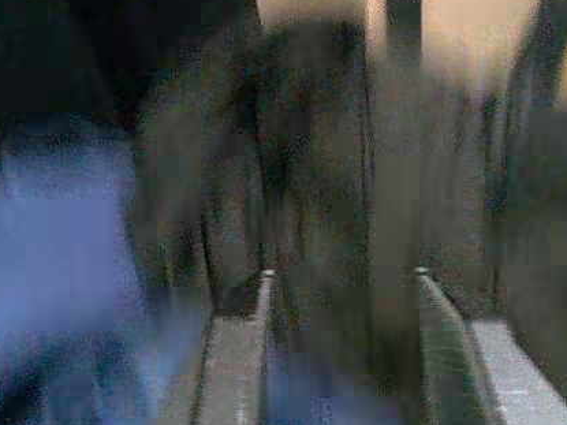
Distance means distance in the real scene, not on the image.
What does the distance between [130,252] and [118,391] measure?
4.3cm

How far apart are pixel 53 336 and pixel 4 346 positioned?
0.043ft

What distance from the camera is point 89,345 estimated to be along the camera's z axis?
0.156m

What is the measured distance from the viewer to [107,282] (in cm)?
16.7

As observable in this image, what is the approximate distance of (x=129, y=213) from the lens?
180 mm

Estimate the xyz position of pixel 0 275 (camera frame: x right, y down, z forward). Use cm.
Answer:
(-8.4, 1.9, 16.6)

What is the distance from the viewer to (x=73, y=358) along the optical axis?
153mm

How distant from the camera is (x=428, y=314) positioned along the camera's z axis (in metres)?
0.100

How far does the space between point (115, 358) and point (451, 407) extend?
103 mm

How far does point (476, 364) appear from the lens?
0.078 metres

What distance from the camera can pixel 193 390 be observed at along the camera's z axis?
7.5cm

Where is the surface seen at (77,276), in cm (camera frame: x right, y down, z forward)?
(-6.2, 1.9, 16.7)

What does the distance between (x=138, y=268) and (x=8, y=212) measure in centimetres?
5.0

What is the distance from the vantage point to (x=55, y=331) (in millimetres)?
156

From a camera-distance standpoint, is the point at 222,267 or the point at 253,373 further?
the point at 222,267

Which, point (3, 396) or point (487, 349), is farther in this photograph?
point (3, 396)

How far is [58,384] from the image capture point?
149 mm

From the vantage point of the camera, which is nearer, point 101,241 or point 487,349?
point 487,349

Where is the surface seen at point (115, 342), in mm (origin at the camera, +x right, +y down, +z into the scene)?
(-48, 37, 157)

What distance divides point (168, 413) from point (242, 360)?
0.012 metres
